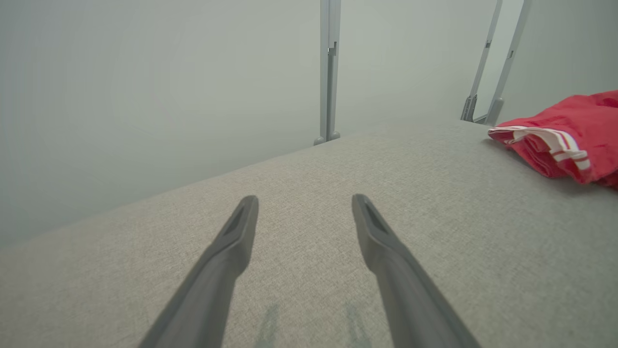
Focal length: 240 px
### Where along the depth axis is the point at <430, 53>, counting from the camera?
The depth of the point at <430, 53> is 904 mm.

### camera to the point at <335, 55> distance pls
From where the picture was taken, the point at <335, 55> is about 667 mm away.

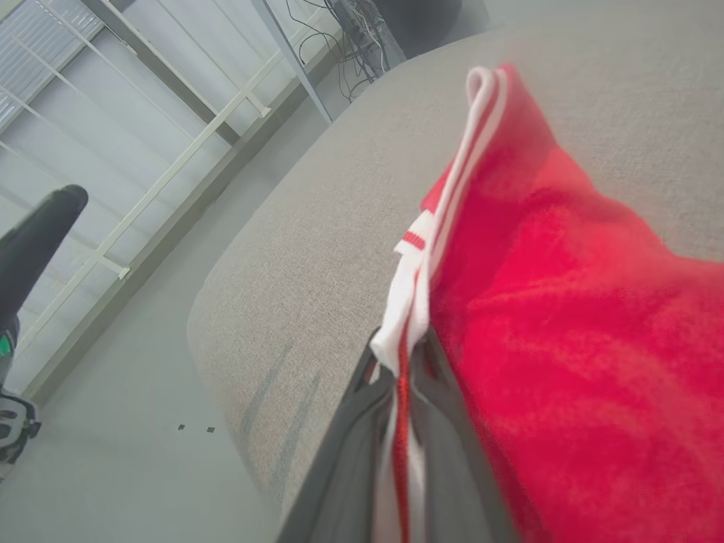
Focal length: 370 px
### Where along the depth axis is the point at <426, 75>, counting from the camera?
The depth of the point at <426, 75> is 415 mm.

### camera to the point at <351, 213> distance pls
From where the picture was taken, the point at <351, 213> is about 318 mm away.

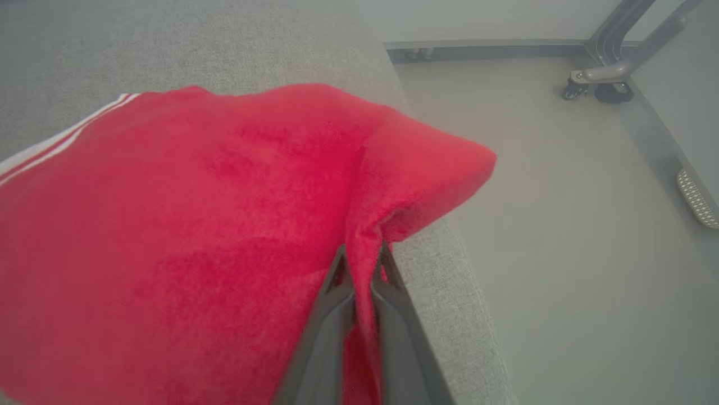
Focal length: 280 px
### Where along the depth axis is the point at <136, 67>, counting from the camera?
The depth of the point at <136, 67> is 211 mm.

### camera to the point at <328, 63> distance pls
From where the picture was taken, the point at <328, 63> is about 247 mm away.

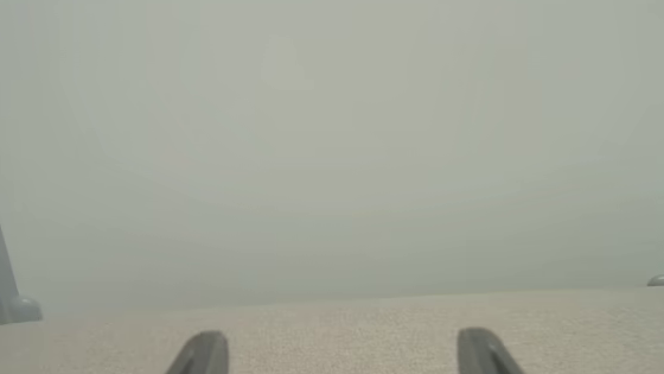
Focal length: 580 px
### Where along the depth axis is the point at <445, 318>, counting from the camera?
The depth of the point at <445, 318> is 470 mm.

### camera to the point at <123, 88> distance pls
From where the picture was taken, the point at <123, 88> is about 749 mm away.

